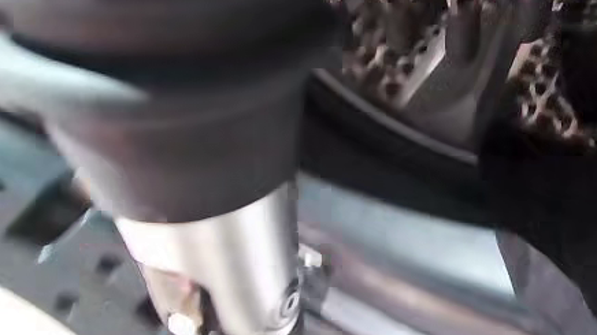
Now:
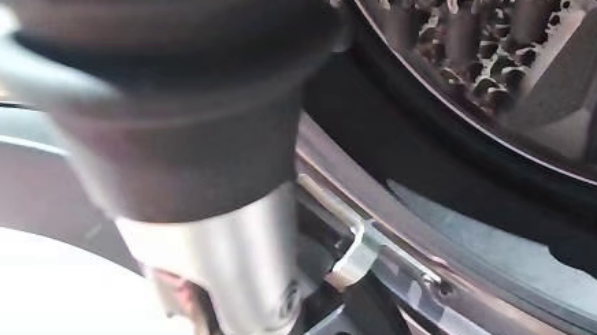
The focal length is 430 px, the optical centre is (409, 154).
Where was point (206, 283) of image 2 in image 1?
on the gripper
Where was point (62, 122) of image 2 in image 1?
on the gripper
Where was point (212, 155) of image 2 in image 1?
on the gripper
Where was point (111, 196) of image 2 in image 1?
on the gripper
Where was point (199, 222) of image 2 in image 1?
on the gripper
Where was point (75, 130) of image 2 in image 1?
on the gripper
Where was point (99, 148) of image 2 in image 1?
on the gripper
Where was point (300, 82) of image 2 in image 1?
on the gripper
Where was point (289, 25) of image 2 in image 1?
on the gripper
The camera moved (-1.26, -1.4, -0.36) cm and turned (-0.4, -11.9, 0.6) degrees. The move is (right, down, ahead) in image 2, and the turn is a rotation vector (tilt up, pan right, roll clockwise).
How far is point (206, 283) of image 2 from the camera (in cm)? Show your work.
Same point in image 1: it moves with the camera, so can't triangulate
Depth: about 8.6 cm
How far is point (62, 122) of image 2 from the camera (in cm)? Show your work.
Same point in image 1: it moves with the camera, so can't triangulate
Depth: about 5.9 cm
